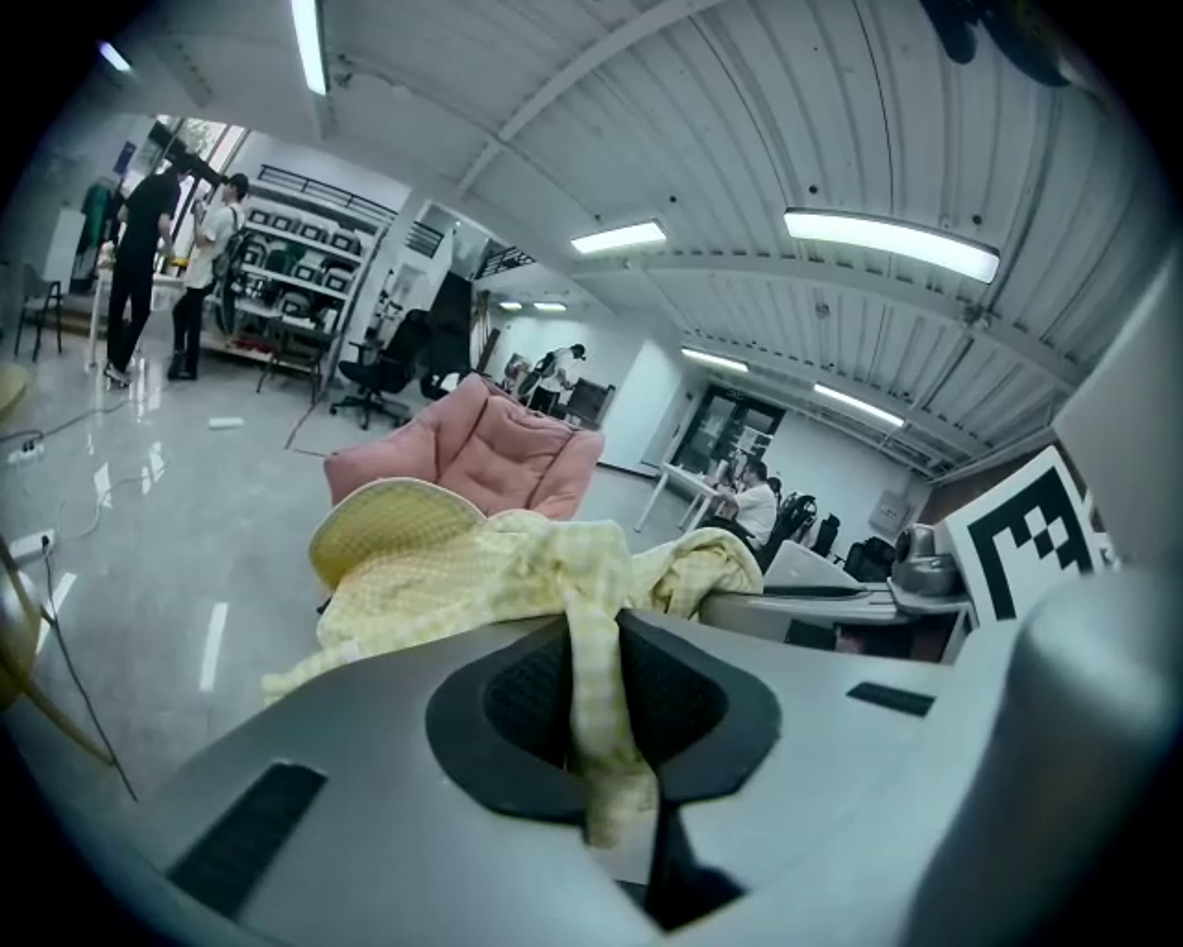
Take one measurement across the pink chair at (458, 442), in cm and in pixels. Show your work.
Actual size ≈ 73.8 cm
Edge pixels: (379, 437), (599, 453)
Size in the image = √((599 − 379)² + (453 − 437)²) = 221 px
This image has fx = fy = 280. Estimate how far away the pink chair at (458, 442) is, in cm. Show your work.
Distance from the camera = focal length × actual size ÷ size in the image = 280 × 73.8 ÷ 221 = 93.5 cm
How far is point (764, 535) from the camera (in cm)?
217.8
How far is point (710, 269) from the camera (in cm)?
224.5
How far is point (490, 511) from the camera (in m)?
0.935
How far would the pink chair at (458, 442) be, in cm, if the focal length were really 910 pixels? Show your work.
Distance from the camera = focal length × actual size ÷ size in the image = 910 × 73.8 ÷ 221 = 303.9 cm
